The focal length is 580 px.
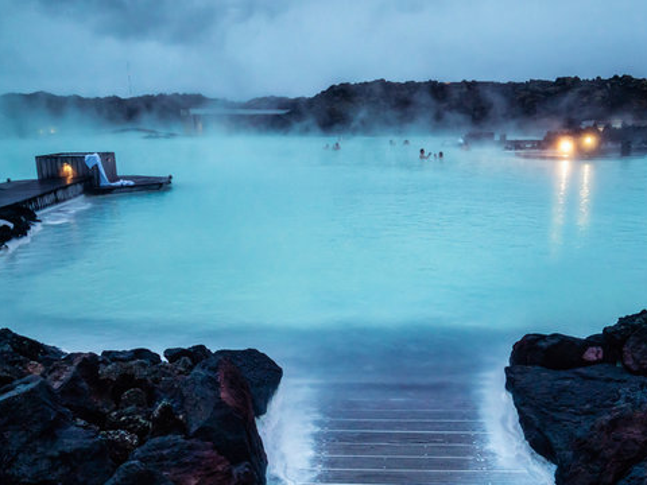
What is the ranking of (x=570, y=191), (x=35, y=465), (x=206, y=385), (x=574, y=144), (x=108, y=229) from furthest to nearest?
(x=574, y=144)
(x=570, y=191)
(x=108, y=229)
(x=206, y=385)
(x=35, y=465)

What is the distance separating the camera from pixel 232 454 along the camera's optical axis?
258 cm

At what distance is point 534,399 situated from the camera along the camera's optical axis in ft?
10.5

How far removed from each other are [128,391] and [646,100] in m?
64.0

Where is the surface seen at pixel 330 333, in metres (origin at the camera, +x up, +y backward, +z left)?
(-0.84, -5.37, -0.08)

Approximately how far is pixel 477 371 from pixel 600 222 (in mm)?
7506

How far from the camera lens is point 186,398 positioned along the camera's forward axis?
2789 mm

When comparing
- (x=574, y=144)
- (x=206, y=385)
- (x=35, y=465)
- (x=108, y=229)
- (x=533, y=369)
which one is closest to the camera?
(x=35, y=465)

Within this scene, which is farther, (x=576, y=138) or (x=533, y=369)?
(x=576, y=138)

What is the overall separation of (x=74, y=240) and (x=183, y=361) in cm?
690

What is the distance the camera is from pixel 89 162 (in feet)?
50.8

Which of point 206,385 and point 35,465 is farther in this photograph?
point 206,385

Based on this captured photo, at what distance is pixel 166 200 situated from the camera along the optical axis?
1470 cm

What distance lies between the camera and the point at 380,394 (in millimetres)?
3765

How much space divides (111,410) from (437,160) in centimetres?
2320

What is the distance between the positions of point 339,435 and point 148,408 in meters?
0.99

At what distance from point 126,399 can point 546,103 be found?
229 feet

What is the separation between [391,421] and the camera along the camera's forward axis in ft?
10.8

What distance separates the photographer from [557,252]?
8.35 meters

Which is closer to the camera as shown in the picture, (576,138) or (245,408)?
(245,408)

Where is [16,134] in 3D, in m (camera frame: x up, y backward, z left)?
(10.03, -57.37, 28.04)

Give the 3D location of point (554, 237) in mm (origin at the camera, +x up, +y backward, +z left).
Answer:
(79, -9324, -3871)

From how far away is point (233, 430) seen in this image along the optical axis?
2.62 metres
